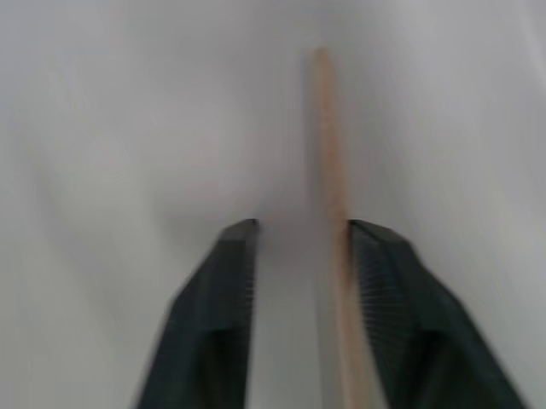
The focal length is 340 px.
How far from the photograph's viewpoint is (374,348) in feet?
0.267

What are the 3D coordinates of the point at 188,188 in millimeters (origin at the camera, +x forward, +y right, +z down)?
(107, -27, -5)

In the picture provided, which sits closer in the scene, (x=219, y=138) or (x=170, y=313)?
(x=170, y=313)

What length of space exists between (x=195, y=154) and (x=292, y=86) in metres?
0.038

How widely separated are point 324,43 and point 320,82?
0.047 feet

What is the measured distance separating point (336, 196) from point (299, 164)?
0.61 inches

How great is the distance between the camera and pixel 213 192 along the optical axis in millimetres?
107

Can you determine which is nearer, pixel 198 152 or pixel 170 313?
pixel 170 313

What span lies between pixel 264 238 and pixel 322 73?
5.6 centimetres

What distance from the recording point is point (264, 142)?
0.108m

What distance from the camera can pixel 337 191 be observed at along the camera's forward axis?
10.5cm

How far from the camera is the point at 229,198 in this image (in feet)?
0.350

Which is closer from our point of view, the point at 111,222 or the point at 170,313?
the point at 170,313

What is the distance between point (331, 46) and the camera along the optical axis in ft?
0.363

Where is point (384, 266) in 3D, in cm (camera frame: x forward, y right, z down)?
(7.5, 2.5, 1.4)

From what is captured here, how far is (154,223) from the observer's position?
106 millimetres

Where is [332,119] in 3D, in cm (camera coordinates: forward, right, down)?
(10.8, 1.9, -2.7)

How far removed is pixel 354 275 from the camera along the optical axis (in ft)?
0.358

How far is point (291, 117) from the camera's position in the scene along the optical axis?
10.8cm

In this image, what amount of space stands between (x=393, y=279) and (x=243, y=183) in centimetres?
5.5

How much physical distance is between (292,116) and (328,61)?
0.071 feet
